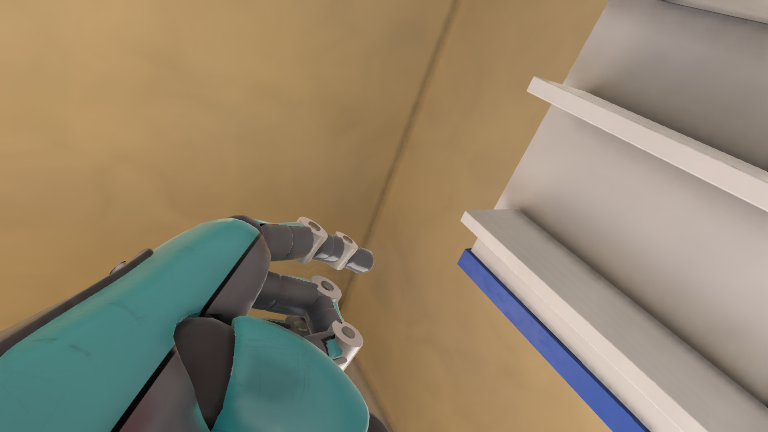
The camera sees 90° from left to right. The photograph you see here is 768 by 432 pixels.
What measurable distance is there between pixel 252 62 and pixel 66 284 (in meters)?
1.475

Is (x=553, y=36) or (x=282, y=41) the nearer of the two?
(x=553, y=36)

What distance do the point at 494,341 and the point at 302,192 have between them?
1.380 metres

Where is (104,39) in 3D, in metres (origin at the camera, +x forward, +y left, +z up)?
(1.456, 1.065, 0.673)

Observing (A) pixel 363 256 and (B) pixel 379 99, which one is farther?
(B) pixel 379 99

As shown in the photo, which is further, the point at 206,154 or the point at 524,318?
the point at 206,154

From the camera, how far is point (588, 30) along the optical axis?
1.526m

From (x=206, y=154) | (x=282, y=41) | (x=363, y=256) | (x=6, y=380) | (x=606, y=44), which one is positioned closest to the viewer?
(x=6, y=380)

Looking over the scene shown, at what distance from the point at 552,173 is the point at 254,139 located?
162.4cm

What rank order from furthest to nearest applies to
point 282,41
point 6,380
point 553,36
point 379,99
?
point 379,99, point 282,41, point 553,36, point 6,380

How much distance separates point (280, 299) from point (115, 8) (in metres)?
1.819

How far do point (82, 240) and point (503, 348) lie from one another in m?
2.134

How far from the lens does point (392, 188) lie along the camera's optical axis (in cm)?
262.3

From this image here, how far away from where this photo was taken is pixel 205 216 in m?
2.113

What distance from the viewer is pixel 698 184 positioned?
22.40 inches

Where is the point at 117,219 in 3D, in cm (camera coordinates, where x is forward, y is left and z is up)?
(188.3, 131.3, -1.7)

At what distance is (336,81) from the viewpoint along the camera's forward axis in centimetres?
202.7

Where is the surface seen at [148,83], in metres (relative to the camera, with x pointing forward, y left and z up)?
(1.611, 0.993, 0.559)

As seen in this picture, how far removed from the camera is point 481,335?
202.4 cm

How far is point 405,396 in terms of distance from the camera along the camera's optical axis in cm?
257.8

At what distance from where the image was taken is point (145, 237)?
2011mm

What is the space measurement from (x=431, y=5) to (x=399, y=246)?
144.2 centimetres

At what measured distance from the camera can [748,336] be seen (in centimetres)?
52.9
